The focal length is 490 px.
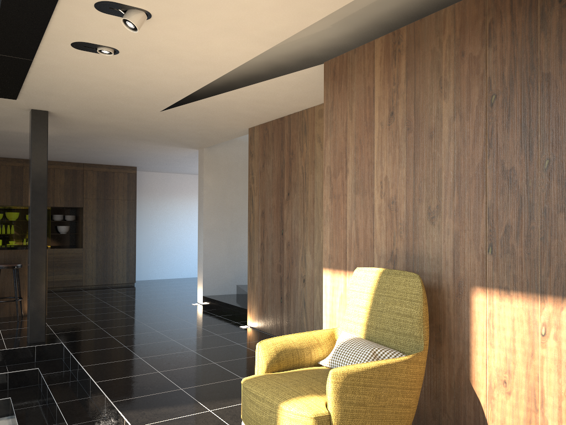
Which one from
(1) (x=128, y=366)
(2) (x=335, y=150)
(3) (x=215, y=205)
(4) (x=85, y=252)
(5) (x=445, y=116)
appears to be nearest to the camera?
(5) (x=445, y=116)

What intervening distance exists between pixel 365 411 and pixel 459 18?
7.45ft

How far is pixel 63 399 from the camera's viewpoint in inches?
170

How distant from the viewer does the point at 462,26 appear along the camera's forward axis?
287 cm

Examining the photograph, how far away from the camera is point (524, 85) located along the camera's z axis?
8.37 ft

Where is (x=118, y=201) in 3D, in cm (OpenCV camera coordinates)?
(-368, -40, 1095)

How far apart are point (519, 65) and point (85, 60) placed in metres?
3.19

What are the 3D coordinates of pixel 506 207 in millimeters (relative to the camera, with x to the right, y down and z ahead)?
(1196, -61, 2629)

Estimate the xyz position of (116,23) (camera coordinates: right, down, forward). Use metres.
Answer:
(-1.10, -1.29, 3.24)

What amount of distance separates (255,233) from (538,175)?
14.4 ft

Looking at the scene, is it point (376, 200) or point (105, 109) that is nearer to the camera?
point (376, 200)

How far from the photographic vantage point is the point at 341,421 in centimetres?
236

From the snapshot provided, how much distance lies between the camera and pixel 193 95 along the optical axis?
6.22 meters

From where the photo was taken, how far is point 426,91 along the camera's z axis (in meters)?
3.09

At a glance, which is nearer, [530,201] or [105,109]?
[530,201]

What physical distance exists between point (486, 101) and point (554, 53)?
0.41m

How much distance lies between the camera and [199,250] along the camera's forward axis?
28.1 ft

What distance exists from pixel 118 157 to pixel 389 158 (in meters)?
7.49

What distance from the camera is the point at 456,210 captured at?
2.89 meters

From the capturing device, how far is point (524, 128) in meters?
2.55

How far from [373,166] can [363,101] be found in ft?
1.63

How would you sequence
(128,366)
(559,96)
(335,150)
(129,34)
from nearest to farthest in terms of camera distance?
(559,96) → (129,34) → (335,150) → (128,366)
